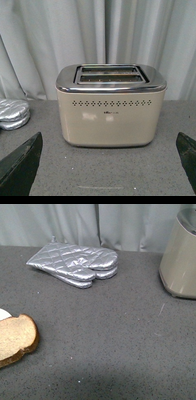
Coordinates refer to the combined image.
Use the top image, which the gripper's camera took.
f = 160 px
### Nearer to camera: the point at column 16, row 166, or the toaster at column 111, row 108?
the point at column 16, row 166

### Distance from camera: which is greater, the point at column 178, row 67 or the point at column 109, row 144?
the point at column 178, row 67

### Please verify whether the lens is less than 0.3m from the point at column 106, row 35. Return a boolean.
false

### From the camera, how far is the point at column 118, row 110 in meters? Roughly is fine.
0.35m

### How far off is the point at column 16, row 166 from the toaster at column 111, row 108 in meters? Roughly is fine.
0.29m

### the camera and the point at column 105, row 21 more than 0.28m apart? Return a boolean.
true

